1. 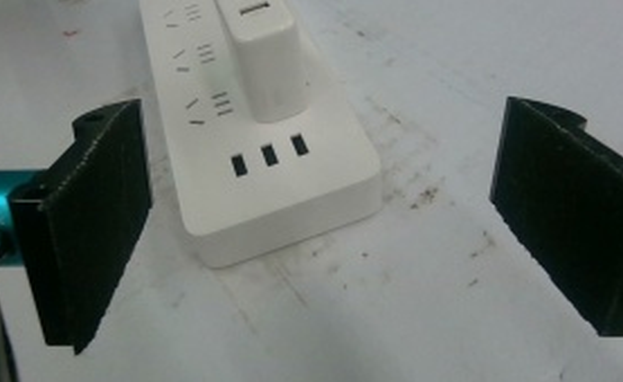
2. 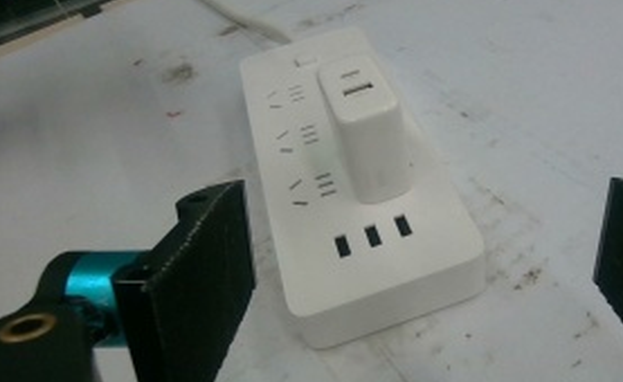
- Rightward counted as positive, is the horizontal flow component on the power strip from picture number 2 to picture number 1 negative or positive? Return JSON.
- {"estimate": "negative"}
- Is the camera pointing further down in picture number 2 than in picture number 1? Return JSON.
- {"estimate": "no"}
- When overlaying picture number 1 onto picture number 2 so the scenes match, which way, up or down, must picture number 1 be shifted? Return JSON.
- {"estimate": "down"}
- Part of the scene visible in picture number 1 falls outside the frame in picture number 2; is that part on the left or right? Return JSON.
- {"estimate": "right"}
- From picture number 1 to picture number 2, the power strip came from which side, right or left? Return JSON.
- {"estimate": "left"}
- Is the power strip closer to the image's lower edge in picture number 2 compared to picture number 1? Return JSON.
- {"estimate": "yes"}
